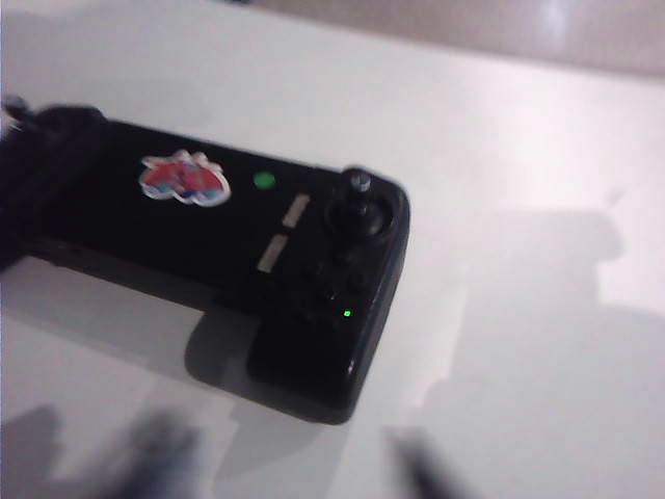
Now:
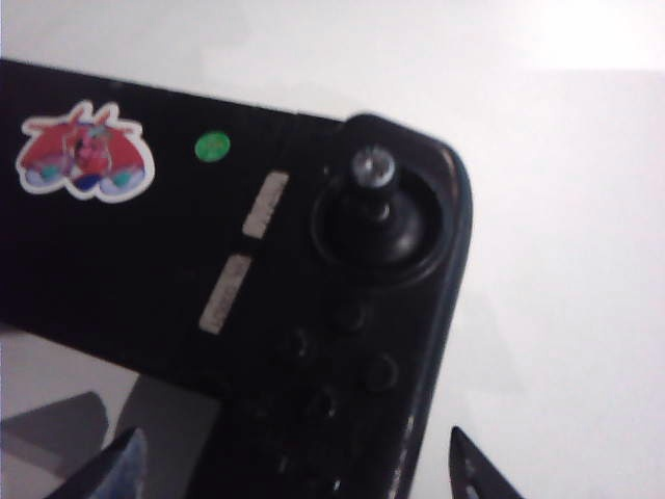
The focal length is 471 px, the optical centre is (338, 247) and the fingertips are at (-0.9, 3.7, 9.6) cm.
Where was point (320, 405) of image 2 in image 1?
[327, 292]
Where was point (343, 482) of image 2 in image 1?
[338, 323]
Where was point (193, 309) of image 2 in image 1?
[252, 261]
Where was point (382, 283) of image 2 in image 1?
[362, 243]
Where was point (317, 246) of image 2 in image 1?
[328, 224]
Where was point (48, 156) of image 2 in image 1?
[160, 178]
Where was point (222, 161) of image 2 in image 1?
[270, 188]
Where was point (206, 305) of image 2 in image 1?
[260, 259]
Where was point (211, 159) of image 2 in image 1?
[264, 187]
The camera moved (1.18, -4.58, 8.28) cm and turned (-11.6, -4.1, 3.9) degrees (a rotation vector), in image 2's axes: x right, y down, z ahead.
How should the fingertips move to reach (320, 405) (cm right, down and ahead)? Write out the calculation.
Match in image 1: (327, 292)
Lens distortion: small
Without the rotation = (327, 292) rotated by (11.6, 4.1, -3.9) degrees = (361, 196)
Parallax in y = 196 - 405 = -209 px
Pixels from centre = 196 - 247 = -51 px
Depth = (focal length × move down - pixels from centre × move ahead) / parallax = (471 × (-4.58) - (-51) × 8.28) / (-209) = (-2157.18 - (-422.28)) / (-209) = -1734.9 / (-209) = 8.3 cm
Right of the camera = (x - centre x) × depth / focal length = (320 - 338) × 8.3 / 471 = -0.3 cm
Down from the camera = (y - centre y) × depth / focal length = (405 - 247) × 8.3 / 471 = 2.8 cm
From the fingertips = (right, down, depth) - fingertips = (-0.3, 2.8, 8.3) - (-0.9, 3.7, 9.6) = (0.6, -0.9, -1.3) cm
If I closed now, would that point be between the fingertips? maybe
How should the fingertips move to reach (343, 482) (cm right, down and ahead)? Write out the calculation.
Match in image 1: (338, 323)
Lens distortion: small
Without the rotation = (338, 323) rotated by (11.6, 4.1, -3.9) degrees = (374, 226)
Parallax in y = 226 - 482 = -256 px
Pixels from centre = 226 - 247 = -21 px
Depth = (focal length × move down - pixels from centre × move ahead) / parallax = (471 × (-4.58) - (-21) × 8.28) / (-256) = (-2157.18 - (-173.88)) / (-256) = -1983.3 / (-256) = 7.7 cm
Right of the camera = (x - centre x) × depth / focal length = (343 - 338) × 7.7 / 471 = 0.1 cm
Down from the camera = (y - centre y) × depth / focal length = (482 - 247) × 7.7 / 471 = 3.8 cm
From the fingertips = (right, down, depth) - fingertips = (0.1, 3.8, 7.7) - (-0.9, 3.7, 9.6) = (1.0, 0.1, -1.9) cm
If I closed now, would that point be between the fingertips? yes
